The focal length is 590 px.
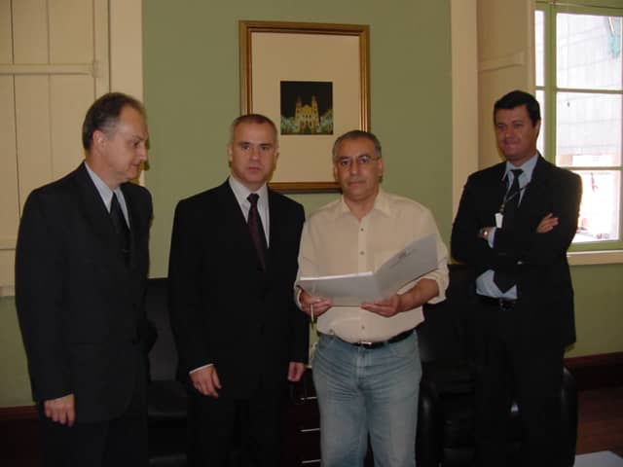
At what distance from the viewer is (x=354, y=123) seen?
342 cm

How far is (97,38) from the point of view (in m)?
3.13

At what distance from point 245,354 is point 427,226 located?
2.54 ft

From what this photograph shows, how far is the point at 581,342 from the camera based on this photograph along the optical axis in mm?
4223

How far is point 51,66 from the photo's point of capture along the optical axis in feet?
10.2

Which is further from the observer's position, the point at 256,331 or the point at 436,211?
the point at 436,211

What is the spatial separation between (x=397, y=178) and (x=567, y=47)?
183cm

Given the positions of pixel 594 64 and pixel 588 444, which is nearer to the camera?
pixel 588 444

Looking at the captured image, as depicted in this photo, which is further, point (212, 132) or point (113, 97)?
point (212, 132)

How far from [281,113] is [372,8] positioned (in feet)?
2.74

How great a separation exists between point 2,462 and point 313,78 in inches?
103

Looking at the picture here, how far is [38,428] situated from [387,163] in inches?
97.4

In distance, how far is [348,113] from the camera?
3.41m

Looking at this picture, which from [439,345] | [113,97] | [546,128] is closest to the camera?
[113,97]

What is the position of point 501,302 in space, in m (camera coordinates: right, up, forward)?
(0.75, -0.27, 2.30)

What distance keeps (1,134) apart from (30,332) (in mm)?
1873

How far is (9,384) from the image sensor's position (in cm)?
328

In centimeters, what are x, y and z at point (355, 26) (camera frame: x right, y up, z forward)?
(26, 119, 338)

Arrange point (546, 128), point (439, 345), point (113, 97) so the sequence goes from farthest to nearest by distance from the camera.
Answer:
point (546, 128)
point (439, 345)
point (113, 97)

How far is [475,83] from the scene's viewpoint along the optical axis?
3.57m

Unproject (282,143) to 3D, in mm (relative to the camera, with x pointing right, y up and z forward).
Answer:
(-164, 513, 3342)

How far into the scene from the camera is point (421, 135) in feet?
11.6

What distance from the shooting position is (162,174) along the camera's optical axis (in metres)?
3.21
